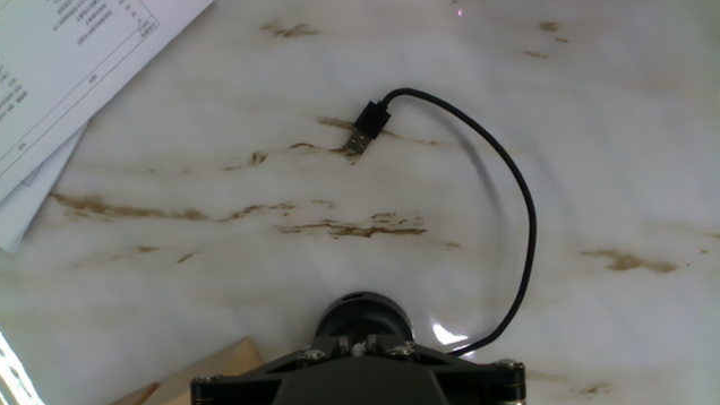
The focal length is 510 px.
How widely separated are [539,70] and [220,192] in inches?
7.91

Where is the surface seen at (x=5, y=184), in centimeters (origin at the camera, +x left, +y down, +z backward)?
(21.7, -1.1, -31.4)

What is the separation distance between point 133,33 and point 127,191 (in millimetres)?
94

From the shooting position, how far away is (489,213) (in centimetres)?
30.4

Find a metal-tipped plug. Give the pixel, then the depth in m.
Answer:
(366, 125), 0.296 m

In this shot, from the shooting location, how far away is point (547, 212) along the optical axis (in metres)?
0.301

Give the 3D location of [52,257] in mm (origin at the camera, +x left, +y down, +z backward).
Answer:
(192, 34, -321)

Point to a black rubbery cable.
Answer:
(525, 192)

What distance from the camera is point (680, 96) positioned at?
29.1 cm

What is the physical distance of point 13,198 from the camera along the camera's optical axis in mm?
315

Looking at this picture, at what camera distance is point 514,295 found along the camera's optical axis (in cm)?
30.7

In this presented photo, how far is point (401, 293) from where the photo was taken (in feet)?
1.021

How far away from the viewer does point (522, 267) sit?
0.305 metres

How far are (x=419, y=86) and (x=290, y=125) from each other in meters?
0.079

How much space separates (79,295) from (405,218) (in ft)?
0.688

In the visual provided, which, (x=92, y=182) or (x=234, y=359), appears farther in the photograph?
(x=92, y=182)

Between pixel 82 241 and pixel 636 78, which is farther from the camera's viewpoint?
pixel 82 241

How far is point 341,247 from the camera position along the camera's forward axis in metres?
0.310
